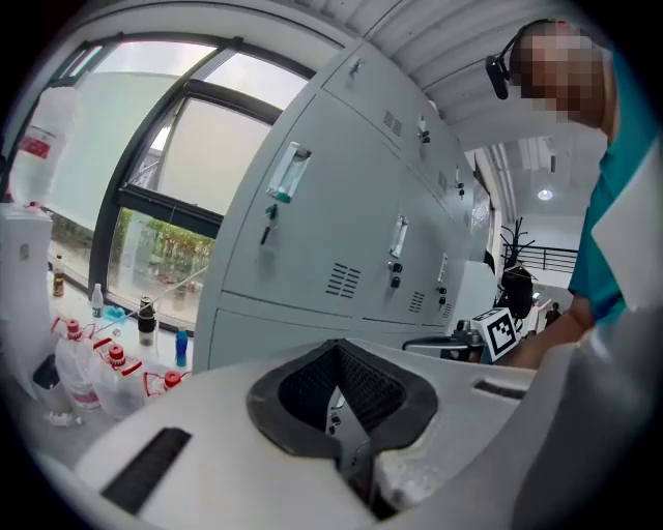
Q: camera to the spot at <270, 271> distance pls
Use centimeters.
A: ~24.5 cm
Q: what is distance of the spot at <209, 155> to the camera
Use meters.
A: ~0.708 m
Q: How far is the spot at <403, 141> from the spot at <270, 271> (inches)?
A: ~19.4 in
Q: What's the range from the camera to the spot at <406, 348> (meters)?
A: ~0.233 m
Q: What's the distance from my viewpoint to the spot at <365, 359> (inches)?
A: ~3.1 in
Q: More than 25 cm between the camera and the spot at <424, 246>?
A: yep
